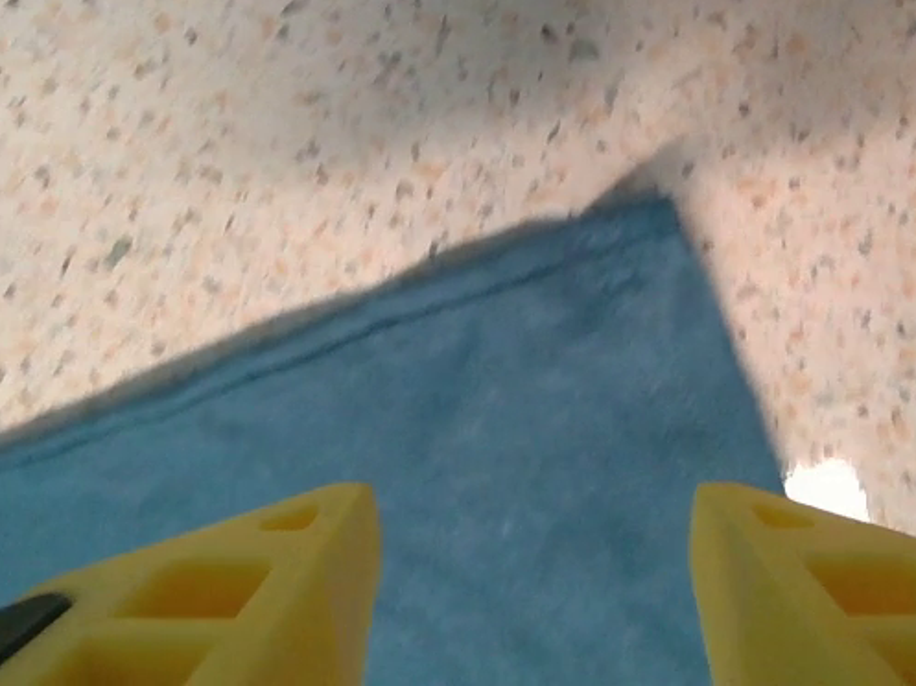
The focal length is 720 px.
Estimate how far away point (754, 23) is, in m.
0.131
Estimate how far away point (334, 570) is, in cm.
7.6
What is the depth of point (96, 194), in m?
0.143
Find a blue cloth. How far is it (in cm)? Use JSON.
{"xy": [533, 399], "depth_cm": 14.7}
